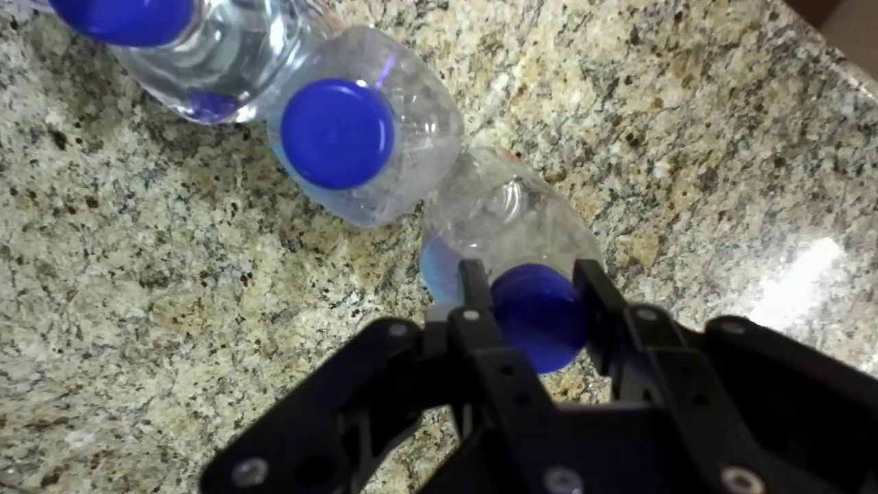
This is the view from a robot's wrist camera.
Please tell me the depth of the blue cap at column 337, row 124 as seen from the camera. Approximately 13.3 cm.
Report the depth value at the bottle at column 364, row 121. Roughly 13.3 cm from the viewpoint.
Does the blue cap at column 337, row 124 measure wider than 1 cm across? Yep.
